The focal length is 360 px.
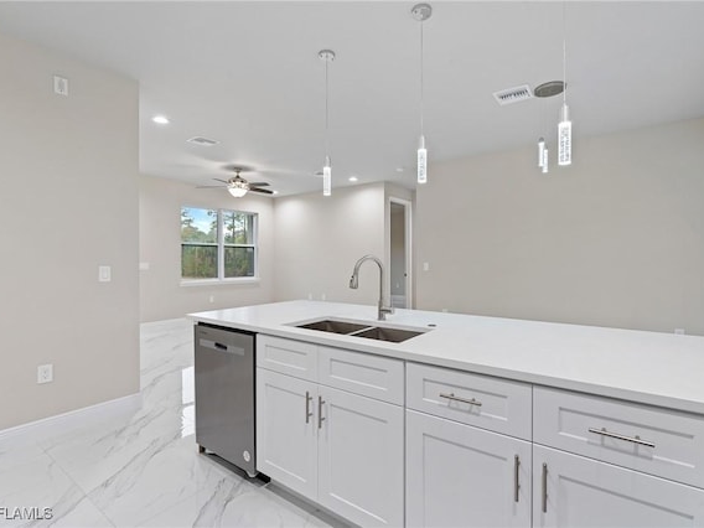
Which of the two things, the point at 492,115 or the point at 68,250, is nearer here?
the point at 68,250

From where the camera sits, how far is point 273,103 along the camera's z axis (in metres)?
3.36

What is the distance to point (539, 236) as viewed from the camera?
4.51m

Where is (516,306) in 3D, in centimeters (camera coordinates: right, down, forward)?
(219, 57, 469)

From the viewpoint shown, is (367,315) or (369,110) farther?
(369,110)

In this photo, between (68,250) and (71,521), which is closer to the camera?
(71,521)

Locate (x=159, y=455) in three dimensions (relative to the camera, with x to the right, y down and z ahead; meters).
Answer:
(-1.21, 1.21, 2.30)

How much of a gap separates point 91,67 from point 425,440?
333 cm

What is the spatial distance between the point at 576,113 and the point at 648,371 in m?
3.30

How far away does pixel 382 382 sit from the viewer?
4.78 ft

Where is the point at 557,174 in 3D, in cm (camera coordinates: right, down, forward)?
(256, -112, 439)

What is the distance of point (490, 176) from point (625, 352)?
3.99 metres

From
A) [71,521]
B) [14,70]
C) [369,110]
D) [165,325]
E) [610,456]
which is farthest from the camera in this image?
[165,325]

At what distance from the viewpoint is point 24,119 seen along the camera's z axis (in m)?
2.40

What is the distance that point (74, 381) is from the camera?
2624 mm

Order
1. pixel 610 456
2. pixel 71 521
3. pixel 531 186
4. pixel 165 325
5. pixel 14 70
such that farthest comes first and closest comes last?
pixel 165 325 → pixel 531 186 → pixel 14 70 → pixel 71 521 → pixel 610 456

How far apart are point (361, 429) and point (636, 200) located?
13.8 ft

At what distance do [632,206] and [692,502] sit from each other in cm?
397

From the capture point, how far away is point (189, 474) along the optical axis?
6.86 feet

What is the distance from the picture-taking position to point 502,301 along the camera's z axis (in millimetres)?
4803

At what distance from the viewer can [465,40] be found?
7.67ft

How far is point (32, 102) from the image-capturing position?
2443 millimetres

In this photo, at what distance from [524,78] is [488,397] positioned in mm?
2688
